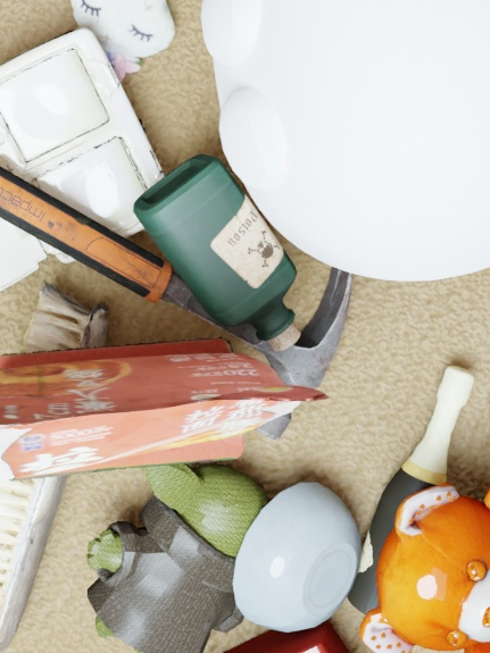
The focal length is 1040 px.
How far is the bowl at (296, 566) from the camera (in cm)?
71.5
